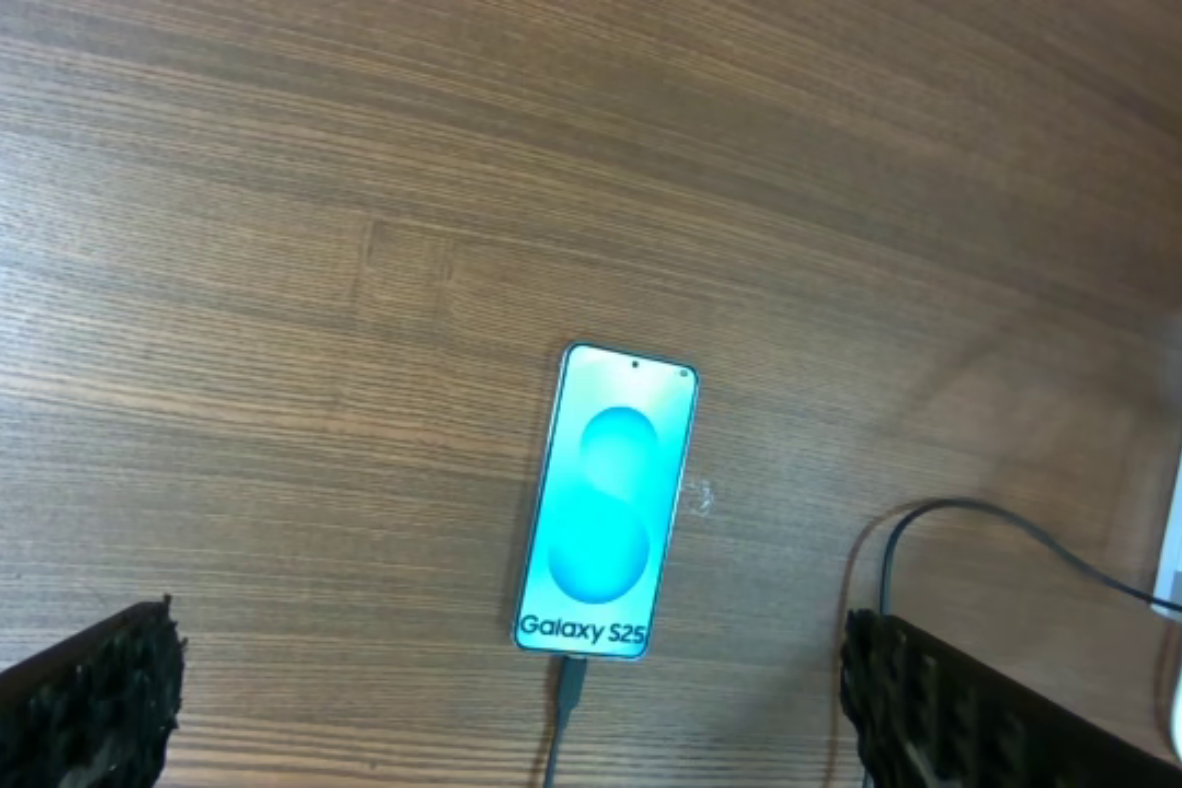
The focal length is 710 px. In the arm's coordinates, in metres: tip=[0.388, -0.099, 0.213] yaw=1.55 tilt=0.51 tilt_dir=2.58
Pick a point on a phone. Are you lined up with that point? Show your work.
Phone: at (627, 395)
Spot straight below the gripper: (377, 459)
Gap right in the image ≈ 0.115 m
Gap up in the image ≈ 0.029 m
Image right, in the arm's axes = (cos(yaw), sin(yaw)) = (cos(1.55), sin(1.55)) = (0.021, 1.000)
Image up, in the arm's axes = (-sin(yaw), cos(yaw)) = (-1.000, 0.021)
Move = gap right × image right + gap up × image up = 0.115 × (0.021, 1.000) + 0.029 × (-1.000, 0.021) = (-0.027, 0.116) m
Goal = tip + move = (0.388, -0.099) + (-0.027, 0.116) = (0.361, 0.017) m
Length of the move = √((-0.027)² + 0.116²) = 0.119 m
Lined up (within 0.02 m)? 0.119 ≥ 0.02, so no
